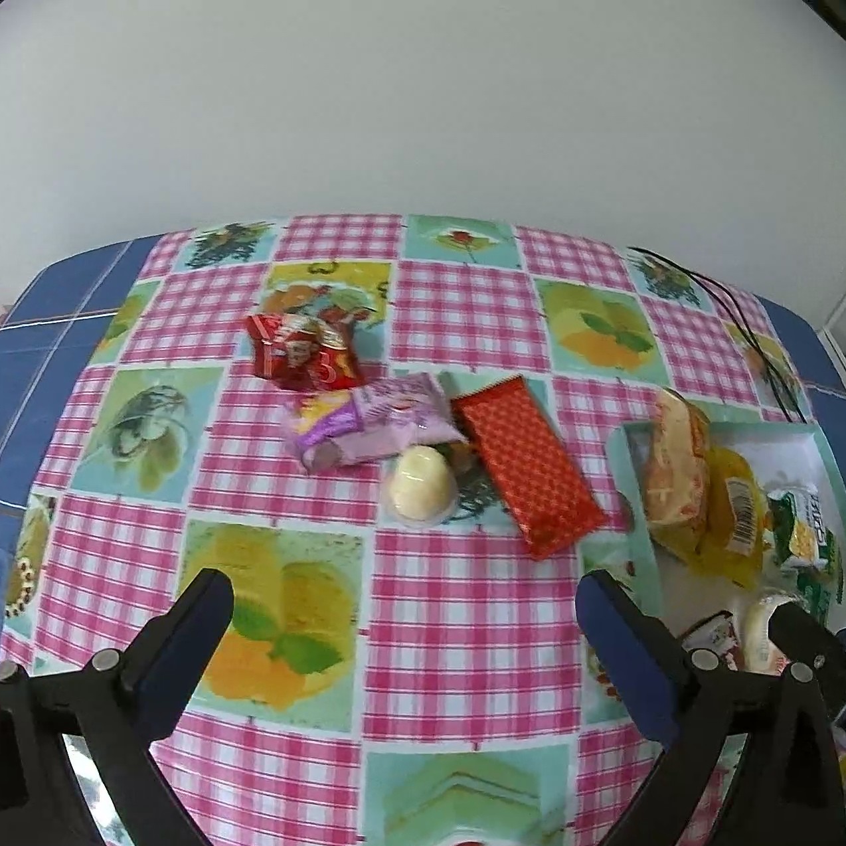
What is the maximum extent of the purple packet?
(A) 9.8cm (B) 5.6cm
A
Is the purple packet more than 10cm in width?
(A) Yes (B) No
B
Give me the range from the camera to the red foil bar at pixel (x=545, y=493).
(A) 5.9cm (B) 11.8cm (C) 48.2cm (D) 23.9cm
D
